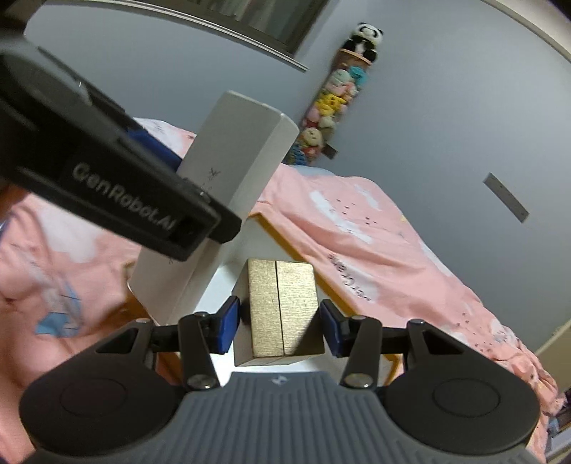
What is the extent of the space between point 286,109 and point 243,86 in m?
0.49

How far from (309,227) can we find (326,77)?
1820 millimetres

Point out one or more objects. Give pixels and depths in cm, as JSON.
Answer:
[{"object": "grey box", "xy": [228, 171], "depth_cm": 13.3}]

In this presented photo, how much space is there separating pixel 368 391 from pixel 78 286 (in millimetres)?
310

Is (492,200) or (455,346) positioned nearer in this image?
(455,346)

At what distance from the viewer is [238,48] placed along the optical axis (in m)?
1.23

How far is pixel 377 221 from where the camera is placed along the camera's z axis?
89.4cm

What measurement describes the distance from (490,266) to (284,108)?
6.346 ft

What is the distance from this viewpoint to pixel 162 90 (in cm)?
115.4

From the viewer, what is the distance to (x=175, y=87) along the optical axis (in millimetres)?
1189

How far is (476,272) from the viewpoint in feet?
5.11

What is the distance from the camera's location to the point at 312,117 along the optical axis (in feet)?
6.51

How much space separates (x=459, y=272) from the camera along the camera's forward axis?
5.392 feet

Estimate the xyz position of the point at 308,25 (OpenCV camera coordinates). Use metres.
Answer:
(0.198, -1.529, 1.454)

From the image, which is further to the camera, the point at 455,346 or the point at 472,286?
the point at 472,286

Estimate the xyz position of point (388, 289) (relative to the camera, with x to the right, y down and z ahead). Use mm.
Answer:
(240, 113, 557)

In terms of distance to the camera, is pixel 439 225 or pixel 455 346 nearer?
pixel 455 346

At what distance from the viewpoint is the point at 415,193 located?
1.78m
